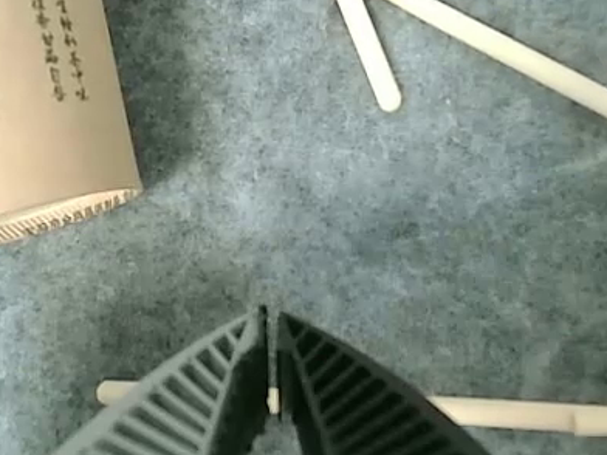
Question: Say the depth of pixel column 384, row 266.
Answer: about 14.9 centimeters

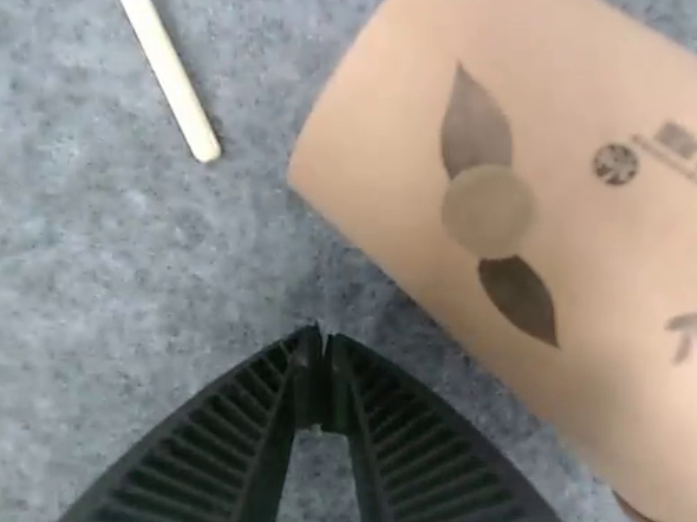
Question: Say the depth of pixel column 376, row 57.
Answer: about 8.6 centimeters

